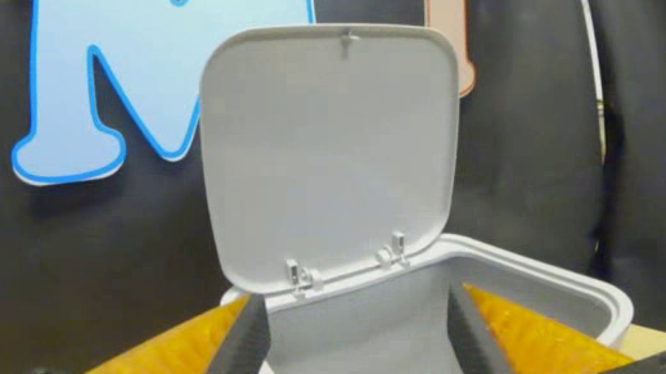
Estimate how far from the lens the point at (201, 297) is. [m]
0.435 m

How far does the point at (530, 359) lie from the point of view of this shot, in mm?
93 mm

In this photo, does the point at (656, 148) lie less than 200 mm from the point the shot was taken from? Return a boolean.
False

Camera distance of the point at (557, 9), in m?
0.515 m

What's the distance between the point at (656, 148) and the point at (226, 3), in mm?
634 mm

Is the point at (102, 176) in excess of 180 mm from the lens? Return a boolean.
True

